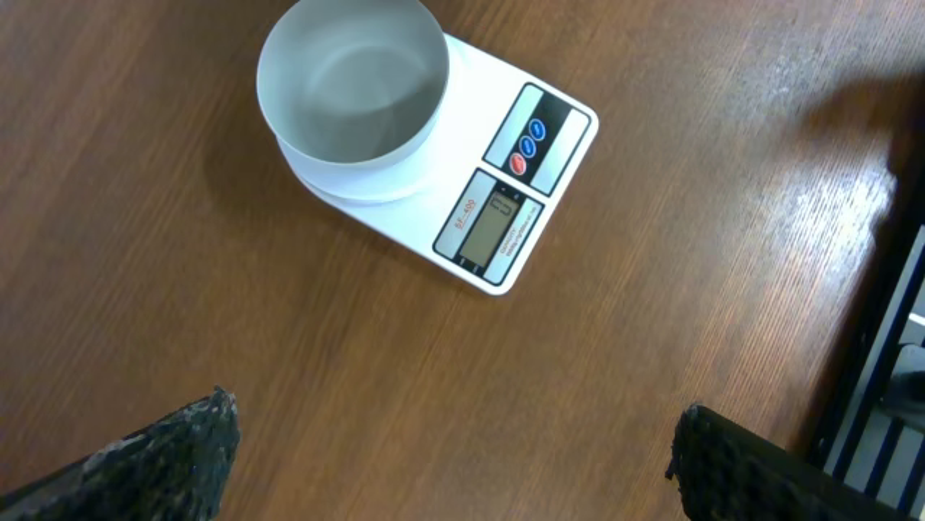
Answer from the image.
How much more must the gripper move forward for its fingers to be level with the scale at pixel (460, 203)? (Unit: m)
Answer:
I'd say 0.246 meters.
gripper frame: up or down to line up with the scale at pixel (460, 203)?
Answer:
Go down.
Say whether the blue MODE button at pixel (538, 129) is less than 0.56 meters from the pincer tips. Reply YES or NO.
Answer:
YES
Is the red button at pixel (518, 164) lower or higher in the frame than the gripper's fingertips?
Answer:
In the frame, the red button at pixel (518, 164) appears higher than the gripper's fingertips.
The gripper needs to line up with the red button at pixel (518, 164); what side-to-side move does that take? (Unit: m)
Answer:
Approximately 0.039 meters right.
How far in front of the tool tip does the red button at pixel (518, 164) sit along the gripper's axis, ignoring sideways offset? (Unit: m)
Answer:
0.261 meters from the fingertips.
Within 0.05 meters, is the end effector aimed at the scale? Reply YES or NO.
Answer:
YES
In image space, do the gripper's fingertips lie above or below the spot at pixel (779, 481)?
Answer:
In the image, the gripper's fingertips are above the spot at pixel (779, 481).
